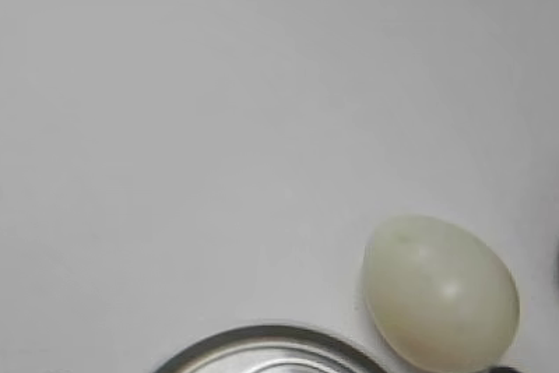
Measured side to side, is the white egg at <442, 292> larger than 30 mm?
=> Yes.
